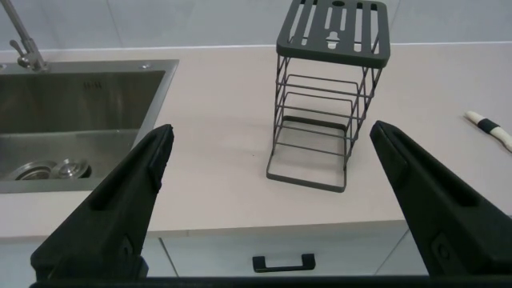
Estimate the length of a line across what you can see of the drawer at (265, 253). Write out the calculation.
Physical span: about 35.0 cm
Endpoints: (171, 259), (393, 247)
Span in pixels = sqrt((393 - 171)^2 + (259 - 247)^2) = 222 px
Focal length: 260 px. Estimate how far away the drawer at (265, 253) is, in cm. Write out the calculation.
Distance from the camera = focal length * physical span / span in pixels = 260 * 35.0 / 222 = 41.0 cm
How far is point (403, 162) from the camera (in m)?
0.10
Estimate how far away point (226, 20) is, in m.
0.69
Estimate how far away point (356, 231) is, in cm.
33.3
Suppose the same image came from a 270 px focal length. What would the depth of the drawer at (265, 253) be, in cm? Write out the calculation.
Distance from the camera = focal length * physical span / span in pixels = 270 * 35.0 / 222 = 42.6 cm
